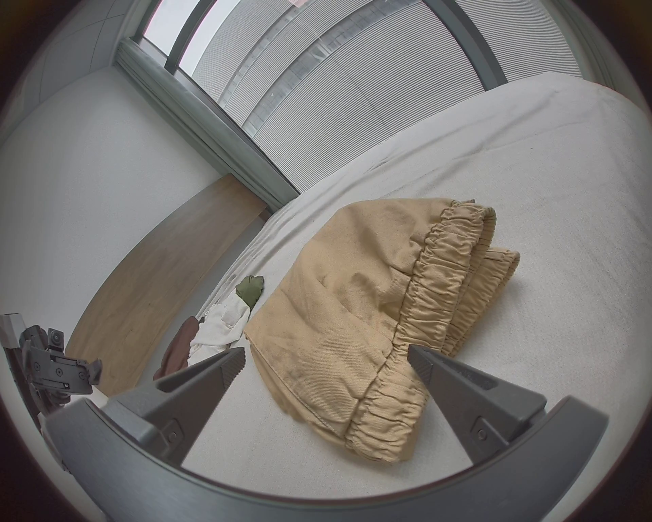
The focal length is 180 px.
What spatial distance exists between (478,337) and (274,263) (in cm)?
43.0

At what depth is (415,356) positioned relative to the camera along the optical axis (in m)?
0.075

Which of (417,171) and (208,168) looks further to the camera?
(208,168)

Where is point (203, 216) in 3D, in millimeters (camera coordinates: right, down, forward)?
(-737, -276, 920)

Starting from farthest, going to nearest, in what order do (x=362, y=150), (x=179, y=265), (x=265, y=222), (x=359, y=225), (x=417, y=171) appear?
(x=265, y=222), (x=362, y=150), (x=179, y=265), (x=417, y=171), (x=359, y=225)

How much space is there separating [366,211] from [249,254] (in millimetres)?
750

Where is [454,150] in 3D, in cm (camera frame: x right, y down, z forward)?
(22.6, -19.5, 23.2)

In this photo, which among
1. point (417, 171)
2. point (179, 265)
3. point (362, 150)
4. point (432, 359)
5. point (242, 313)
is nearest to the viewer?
point (432, 359)

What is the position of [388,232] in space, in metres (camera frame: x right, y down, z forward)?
(0.048, -0.022, 0.128)

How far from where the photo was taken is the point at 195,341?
0.993 feet

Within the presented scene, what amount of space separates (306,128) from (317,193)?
0.514 m

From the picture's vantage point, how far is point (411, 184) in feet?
0.829

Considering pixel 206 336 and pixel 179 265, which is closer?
pixel 206 336

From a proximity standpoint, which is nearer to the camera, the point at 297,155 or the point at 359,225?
the point at 359,225

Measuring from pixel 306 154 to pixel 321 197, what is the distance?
579 mm

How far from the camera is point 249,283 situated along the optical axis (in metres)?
0.375

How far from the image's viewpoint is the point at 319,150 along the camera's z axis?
0.969m

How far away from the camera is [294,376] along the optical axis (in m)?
0.118

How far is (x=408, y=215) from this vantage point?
0.404 ft

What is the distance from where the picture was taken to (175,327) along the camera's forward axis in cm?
67.7

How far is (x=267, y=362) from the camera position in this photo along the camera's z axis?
0.472 feet

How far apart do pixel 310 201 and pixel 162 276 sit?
82.0 centimetres

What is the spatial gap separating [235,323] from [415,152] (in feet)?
1.757
